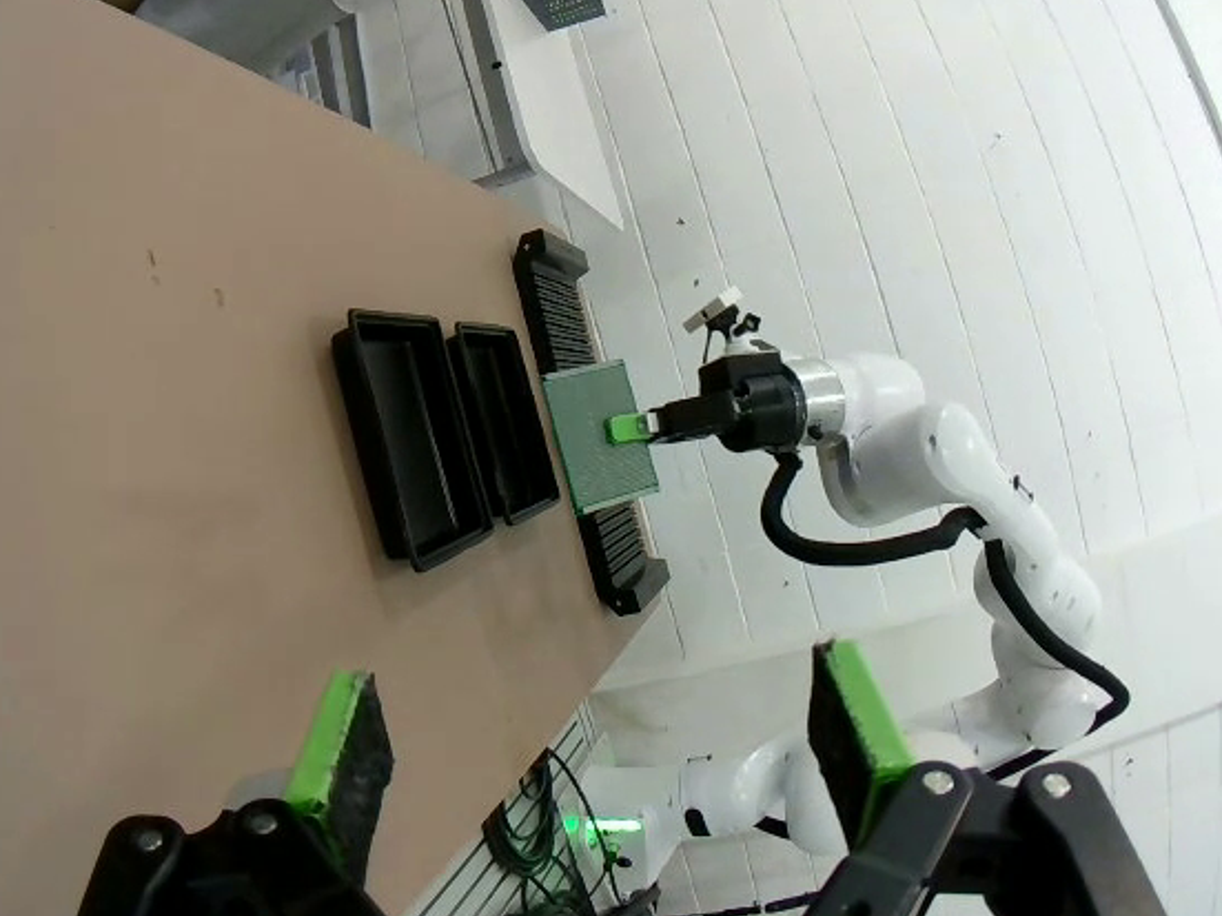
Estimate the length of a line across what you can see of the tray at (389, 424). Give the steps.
Physical size ≈ 19.0 cm
Edges: (379, 313), (443, 560)
Size in pixels = √((443 - 379)² + (560 - 313)²) = 255 px
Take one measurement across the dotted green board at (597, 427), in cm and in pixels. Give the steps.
Physical size ≈ 11.6 cm
Edges: (582, 368), (618, 503)
Size in pixels = √((618 - 582)² + (503 - 368)²) = 140 px
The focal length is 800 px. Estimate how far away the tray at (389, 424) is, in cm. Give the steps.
Depth = focal length · physical size / size in pixels = 800 · 19.0 / 255 = 59.6 cm
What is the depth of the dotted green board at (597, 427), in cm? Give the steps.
Depth = focal length · physical size / size in pixels = 800 · 11.6 / 140 = 66.3 cm
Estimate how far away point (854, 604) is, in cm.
202.3
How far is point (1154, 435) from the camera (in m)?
1.795
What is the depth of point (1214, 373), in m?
1.739
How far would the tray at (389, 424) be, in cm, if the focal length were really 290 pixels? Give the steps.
Depth = focal length · physical size / size in pixels = 290 · 19.0 / 255 = 21.6 cm
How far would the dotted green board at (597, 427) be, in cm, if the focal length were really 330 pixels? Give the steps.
Depth = focal length · physical size / size in pixels = 330 · 11.6 / 140 = 27.3 cm
